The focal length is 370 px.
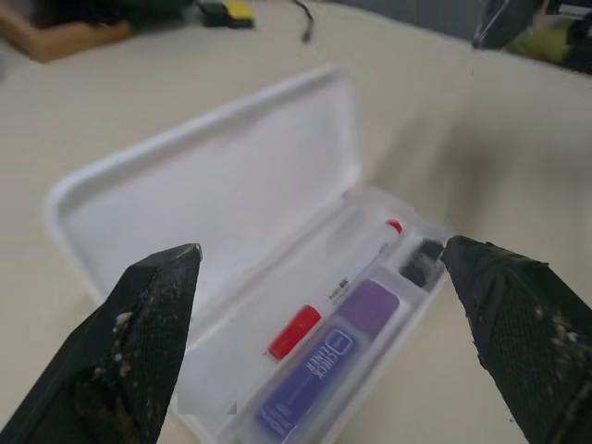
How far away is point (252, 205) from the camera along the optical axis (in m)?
0.21

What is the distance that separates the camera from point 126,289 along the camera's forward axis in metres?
0.07

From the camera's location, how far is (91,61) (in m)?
0.42

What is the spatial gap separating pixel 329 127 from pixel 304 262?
3.57 inches

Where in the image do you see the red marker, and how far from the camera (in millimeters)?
(344, 289), 218 millimeters

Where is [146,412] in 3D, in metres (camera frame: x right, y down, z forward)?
(-0.027, 0.034, 0.067)

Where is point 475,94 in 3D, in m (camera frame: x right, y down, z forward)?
(0.223, -0.163, 0.453)

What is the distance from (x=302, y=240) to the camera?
23.9cm

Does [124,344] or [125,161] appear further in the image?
[125,161]

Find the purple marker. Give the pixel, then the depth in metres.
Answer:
(324,369), 0.180 metres

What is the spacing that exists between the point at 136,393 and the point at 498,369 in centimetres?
7.2

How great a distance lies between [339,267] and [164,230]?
109mm

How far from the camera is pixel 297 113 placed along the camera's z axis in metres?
0.22

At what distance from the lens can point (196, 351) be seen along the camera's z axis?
186mm

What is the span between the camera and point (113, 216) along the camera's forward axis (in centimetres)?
15.3

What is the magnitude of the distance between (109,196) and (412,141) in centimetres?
29.0

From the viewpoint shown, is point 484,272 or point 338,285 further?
point 338,285

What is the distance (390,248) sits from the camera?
0.25 meters

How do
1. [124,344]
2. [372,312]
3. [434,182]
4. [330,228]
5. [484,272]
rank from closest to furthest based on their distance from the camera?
1. [124,344]
2. [484,272]
3. [372,312]
4. [330,228]
5. [434,182]
